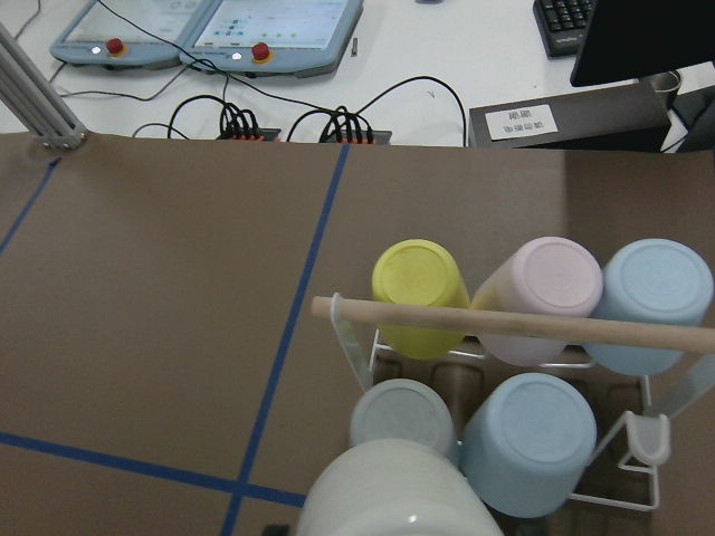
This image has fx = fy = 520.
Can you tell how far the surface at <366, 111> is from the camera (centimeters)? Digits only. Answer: 80.5
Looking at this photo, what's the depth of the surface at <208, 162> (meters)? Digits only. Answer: 0.654
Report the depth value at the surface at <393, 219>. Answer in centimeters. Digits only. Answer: 56.2
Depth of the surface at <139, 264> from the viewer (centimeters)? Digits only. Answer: 58.6
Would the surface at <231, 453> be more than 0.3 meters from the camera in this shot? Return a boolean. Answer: True
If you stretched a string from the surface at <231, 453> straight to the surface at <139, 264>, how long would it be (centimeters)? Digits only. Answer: 25.3
